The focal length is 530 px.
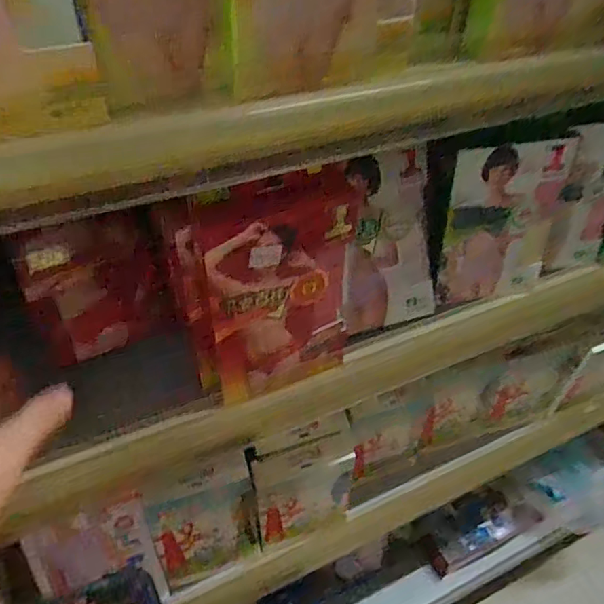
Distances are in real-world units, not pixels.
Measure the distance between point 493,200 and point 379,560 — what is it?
739mm

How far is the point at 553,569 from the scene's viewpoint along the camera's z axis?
1.051 m

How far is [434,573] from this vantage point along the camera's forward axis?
961mm

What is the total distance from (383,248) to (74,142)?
288 millimetres

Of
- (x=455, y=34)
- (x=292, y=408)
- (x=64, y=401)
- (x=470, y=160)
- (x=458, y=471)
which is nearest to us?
(x=64, y=401)

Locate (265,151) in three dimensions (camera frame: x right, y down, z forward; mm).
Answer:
(-22, -90, 315)

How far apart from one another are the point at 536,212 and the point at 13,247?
18.69 inches

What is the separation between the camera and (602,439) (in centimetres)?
104.5

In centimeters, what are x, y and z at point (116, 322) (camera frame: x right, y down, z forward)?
(-17.1, 1.8, 48.7)

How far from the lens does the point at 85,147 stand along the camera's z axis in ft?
0.901

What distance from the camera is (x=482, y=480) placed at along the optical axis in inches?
37.62

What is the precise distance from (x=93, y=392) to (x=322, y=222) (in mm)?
275

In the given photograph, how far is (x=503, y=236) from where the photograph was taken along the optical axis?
515mm

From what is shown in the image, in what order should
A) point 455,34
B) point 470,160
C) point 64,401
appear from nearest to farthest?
point 64,401 < point 455,34 < point 470,160

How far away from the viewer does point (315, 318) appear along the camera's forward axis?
0.424 m

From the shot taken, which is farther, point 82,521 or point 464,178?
point 82,521

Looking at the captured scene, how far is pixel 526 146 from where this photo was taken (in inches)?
17.93

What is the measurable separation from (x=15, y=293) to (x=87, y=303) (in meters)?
0.058

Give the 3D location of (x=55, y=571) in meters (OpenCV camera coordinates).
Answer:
(-0.256, 0.279, 0.547)

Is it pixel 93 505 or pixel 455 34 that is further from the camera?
pixel 93 505

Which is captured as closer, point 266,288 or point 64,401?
point 64,401

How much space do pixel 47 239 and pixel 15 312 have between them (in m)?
0.069

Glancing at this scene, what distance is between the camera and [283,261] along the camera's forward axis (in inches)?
14.56
